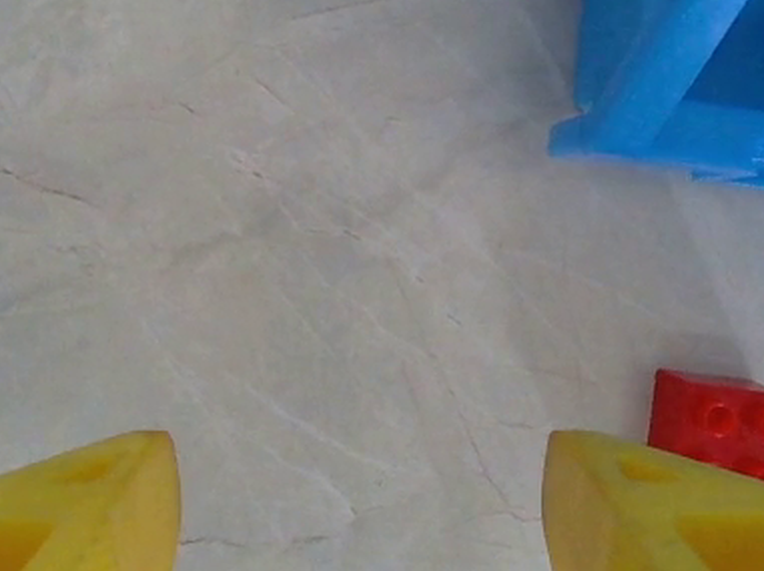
From this vantage point, how far off is the red brick seen at x=720, y=425, in m?

0.214 meters.

How far left or right of the fingertips is the red brick seen at x=720, y=425, in m?

Right by 0.100 meters.

